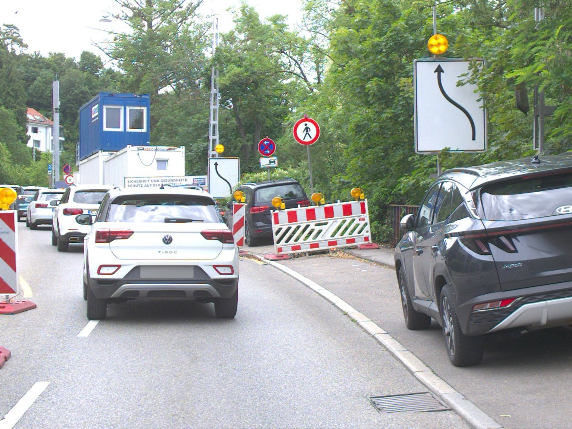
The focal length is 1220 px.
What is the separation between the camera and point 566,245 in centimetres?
957

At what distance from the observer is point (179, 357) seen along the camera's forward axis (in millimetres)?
11281

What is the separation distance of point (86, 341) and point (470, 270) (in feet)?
14.9

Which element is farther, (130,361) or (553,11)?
(553,11)

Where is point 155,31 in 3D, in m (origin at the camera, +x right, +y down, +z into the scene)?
(-6.39, -8.91, 59.98)

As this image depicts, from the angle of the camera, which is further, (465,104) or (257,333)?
(465,104)

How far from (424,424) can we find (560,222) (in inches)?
85.8

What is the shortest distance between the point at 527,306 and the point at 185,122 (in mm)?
50560

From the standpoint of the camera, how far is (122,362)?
36.1 ft

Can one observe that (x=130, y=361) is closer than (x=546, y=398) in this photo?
No

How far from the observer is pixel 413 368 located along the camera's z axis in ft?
35.3

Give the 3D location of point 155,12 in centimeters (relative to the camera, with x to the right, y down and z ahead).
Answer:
(-645, -992, 6042)

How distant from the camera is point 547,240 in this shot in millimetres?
9477

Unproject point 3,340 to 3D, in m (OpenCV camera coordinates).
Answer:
(-2.46, 1.09, 10.64)

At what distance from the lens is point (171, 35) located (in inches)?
2375

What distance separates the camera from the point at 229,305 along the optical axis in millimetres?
13764

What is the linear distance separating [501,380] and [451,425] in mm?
1665

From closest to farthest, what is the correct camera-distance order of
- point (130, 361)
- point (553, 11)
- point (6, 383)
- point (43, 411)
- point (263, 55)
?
1. point (43, 411)
2. point (6, 383)
3. point (130, 361)
4. point (553, 11)
5. point (263, 55)

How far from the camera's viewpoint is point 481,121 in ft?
69.0

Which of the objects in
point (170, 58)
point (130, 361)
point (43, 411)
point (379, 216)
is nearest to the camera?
point (43, 411)

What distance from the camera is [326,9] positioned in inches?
1449

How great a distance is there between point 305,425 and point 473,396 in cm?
160

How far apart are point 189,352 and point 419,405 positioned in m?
3.20
